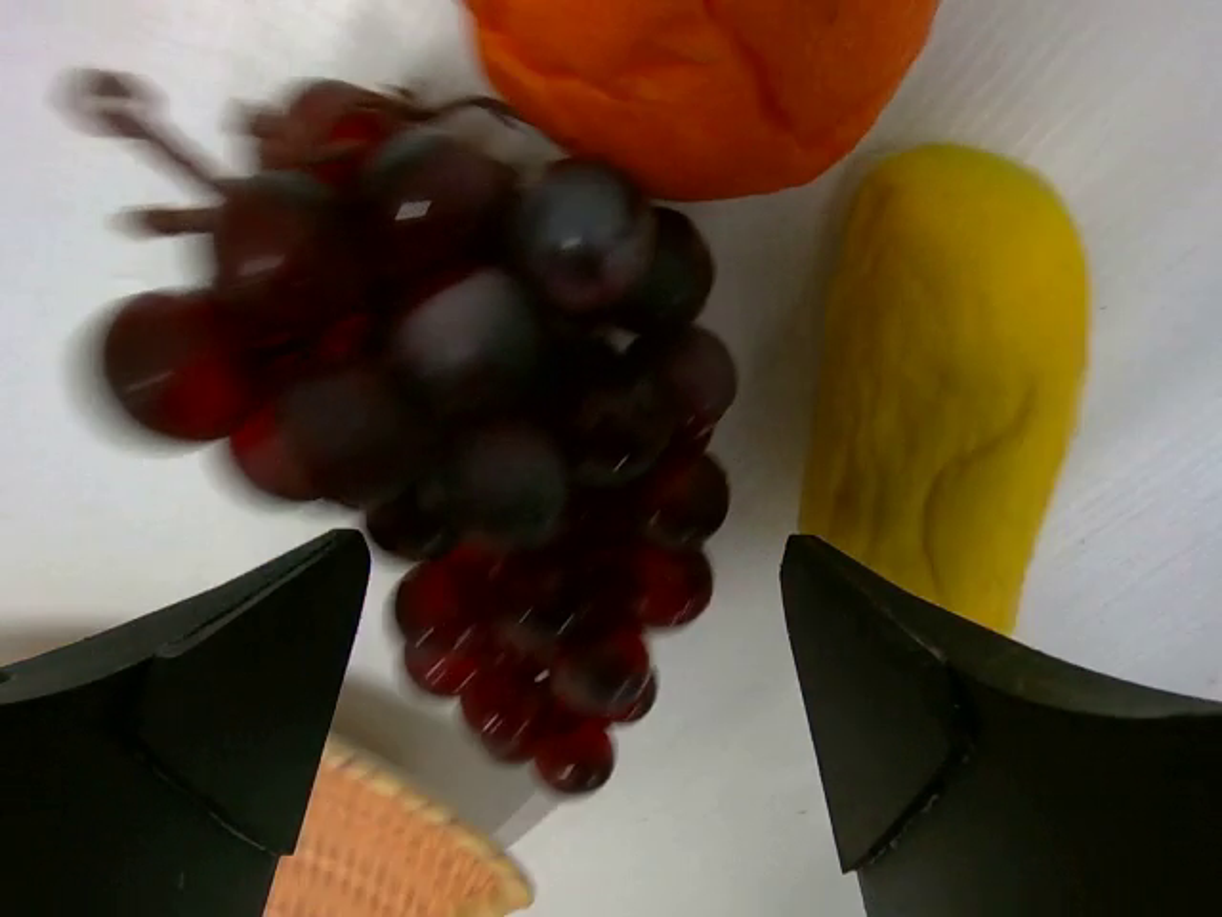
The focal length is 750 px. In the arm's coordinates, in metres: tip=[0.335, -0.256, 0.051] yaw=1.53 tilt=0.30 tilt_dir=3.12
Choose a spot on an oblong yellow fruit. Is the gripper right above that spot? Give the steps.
Oblong yellow fruit: pixel (946, 430)
Where the gripper would land: (569, 550)
Gap right in the image ≈ 0.067 m
Gap up in the image ≈ 0.028 m
Image right, in the arm's axes = (cos(yaw), sin(yaw)) = (cos(1.53), sin(1.53)) = (0.041, 0.999)
Image up, in the arm's axes = (-sin(yaw), cos(yaw)) = (-0.999, 0.041)
Move = gap right · image right + gap up · image up = 0.067 · (0.041, 0.999) + 0.028 · (-0.999, 0.041) = (-0.025, 0.068) m
Target = tip + move = (0.335, -0.256) + (-0.025, 0.068) = (0.310, -0.188) m
Length of the move = √((-0.025)² + 0.068²) = 0.072 m
Lined up (within 0.02 m)? 0.072 ≥ 0.02, so no
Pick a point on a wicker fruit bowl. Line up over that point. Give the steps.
Wicker fruit bowl: pixel (392, 856)
Where the gripper would land: (569, 550)
Gap right in the image ≈ -0.056 m
Gap up in the image ≈ -0.119 m
Image right, in the arm's axes = (cos(yaw), sin(yaw)) = (cos(1.53), sin(1.53)) = (0.041, 0.999)
Image up, in the arm's axes = (-sin(yaw), cos(yaw)) = (-0.999, 0.041)
Move = gap right · image right + gap up · image up = -0.056 · (0.041, 0.999) + (-0.119) · (-0.999, 0.041) = (0.117, -0.061) m
Target = tip + move = (0.335, -0.256) + (0.117, -0.061) = (0.452, -0.317) m
Length of the move = √(0.117² + (-0.061)²) = 0.132 m
Lined up to begin with (within 0.02 m)? 0.132 ≥ 0.02, so no
